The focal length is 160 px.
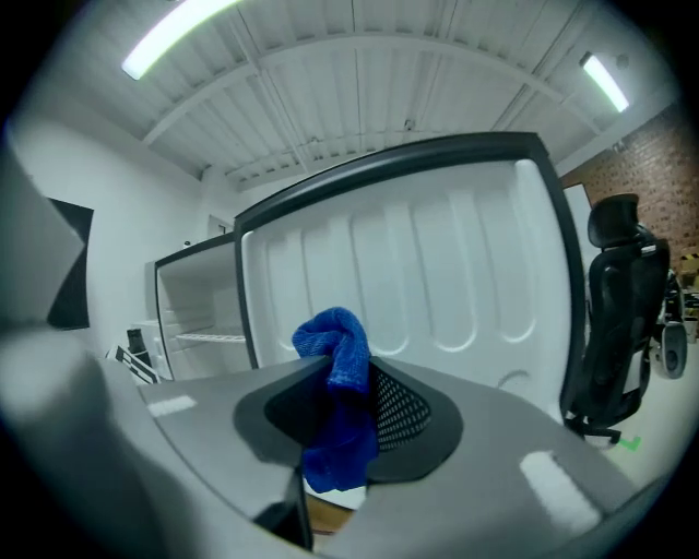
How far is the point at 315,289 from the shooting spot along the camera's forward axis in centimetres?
17.6

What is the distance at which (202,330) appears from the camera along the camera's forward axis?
42.0 centimetres

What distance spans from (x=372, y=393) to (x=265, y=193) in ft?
11.06

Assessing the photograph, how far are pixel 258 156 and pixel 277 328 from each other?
8.452 ft

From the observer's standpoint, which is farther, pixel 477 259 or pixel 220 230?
pixel 220 230

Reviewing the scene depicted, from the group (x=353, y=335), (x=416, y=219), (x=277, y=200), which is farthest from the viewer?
(x=277, y=200)

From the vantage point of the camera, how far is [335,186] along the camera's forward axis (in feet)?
0.52

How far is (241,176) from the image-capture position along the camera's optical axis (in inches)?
80.20

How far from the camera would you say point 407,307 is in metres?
0.14

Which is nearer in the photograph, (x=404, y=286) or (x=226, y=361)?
(x=404, y=286)

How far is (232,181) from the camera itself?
6.631 ft

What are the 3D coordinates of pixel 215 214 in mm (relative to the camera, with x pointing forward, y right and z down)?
(1737, -1813, -818)

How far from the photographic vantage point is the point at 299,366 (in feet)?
0.27

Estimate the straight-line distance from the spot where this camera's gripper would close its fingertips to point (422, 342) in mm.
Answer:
76

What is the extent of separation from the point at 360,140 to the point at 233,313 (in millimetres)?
2352

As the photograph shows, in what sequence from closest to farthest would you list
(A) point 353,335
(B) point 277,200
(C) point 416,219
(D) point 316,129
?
(A) point 353,335
(C) point 416,219
(B) point 277,200
(D) point 316,129

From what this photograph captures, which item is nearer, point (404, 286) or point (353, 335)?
point (353, 335)

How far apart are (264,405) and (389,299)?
0.12 m

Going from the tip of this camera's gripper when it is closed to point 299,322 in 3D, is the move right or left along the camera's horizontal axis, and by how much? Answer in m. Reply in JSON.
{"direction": "left", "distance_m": 0.055}

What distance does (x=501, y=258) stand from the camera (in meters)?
0.11

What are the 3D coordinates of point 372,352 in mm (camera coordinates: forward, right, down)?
(153, 20, 74)

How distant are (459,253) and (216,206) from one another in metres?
2.68

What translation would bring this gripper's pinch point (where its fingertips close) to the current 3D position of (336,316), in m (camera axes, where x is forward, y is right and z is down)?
(0.005, -0.004, -0.026)

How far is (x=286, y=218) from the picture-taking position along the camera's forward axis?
0.625 feet

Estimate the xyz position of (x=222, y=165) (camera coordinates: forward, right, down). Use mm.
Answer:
(1687, -1828, -1556)

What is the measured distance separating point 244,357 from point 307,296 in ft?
1.70

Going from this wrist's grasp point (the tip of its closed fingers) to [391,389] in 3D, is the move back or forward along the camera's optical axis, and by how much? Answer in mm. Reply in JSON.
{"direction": "back", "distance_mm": 30}
